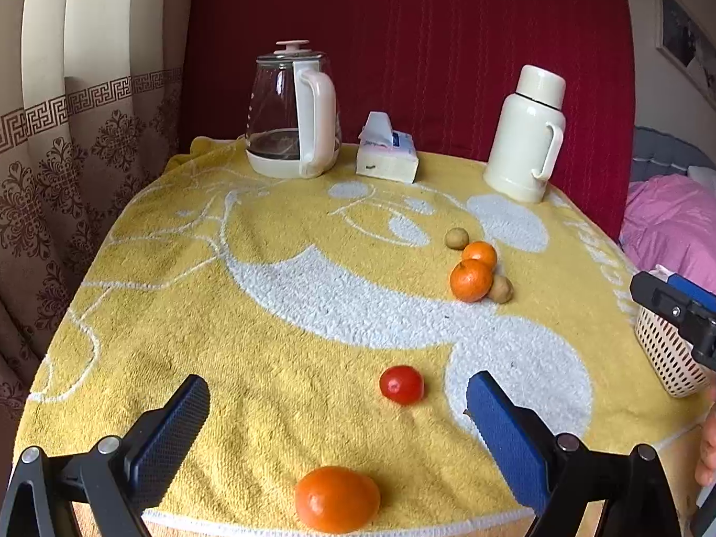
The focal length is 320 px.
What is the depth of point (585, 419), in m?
0.184
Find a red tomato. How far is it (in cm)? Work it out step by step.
Location: (401, 384)
Opposite edges: (378, 386), (425, 386)
Apparent span = 425 − 378 = 47 px
Real span ≈ 3.0 cm
Depth = focal length × real span ÷ apparent span = 320 × 3.0 ÷ 47 = 20.4 cm
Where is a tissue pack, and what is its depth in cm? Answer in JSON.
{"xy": [387, 155], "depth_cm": 45.4}
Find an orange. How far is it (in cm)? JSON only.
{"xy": [336, 499], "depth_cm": 12.4}
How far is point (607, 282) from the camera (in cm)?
33.4
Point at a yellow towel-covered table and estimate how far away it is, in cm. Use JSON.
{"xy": [288, 316], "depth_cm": 25.5}
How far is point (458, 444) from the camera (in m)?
0.175
